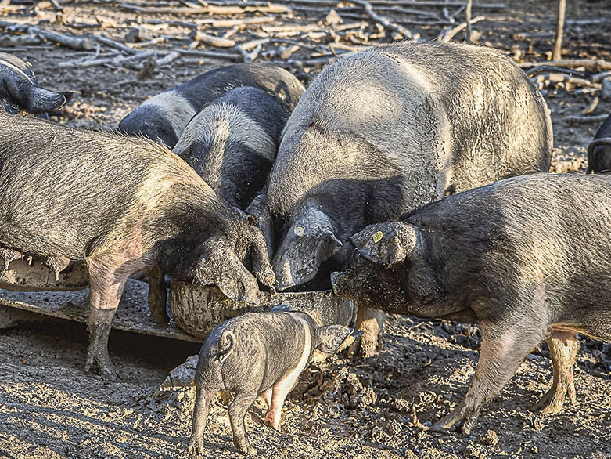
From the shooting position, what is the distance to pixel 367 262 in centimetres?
391

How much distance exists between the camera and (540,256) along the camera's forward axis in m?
3.59

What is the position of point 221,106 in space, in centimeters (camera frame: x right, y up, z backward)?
(-50, 74, -511)

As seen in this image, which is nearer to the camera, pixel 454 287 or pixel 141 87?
pixel 454 287

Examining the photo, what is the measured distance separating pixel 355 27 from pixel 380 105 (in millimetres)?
8432

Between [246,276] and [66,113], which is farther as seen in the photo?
[66,113]

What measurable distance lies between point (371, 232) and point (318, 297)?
50 centimetres

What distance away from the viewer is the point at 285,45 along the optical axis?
11156 millimetres

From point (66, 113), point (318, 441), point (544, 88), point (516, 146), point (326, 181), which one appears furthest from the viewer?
point (544, 88)

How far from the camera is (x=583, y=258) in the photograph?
365cm

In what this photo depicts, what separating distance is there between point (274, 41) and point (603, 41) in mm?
4619

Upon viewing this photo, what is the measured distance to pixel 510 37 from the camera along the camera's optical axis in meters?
12.4

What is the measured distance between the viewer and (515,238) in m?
3.58

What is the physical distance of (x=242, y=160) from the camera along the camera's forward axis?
15.8 ft

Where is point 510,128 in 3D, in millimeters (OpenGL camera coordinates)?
(1252, 620, -5272)

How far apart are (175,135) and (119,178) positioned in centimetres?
187

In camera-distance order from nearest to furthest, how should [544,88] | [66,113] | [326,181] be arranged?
[326,181], [66,113], [544,88]

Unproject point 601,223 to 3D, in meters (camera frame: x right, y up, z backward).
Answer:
(1.26, 0.03, -3.69)

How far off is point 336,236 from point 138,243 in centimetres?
96

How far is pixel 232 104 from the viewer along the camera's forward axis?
515 centimetres

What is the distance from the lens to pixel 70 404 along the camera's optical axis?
3490 mm

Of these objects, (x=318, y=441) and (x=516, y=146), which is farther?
(x=516, y=146)

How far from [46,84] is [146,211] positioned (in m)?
5.47
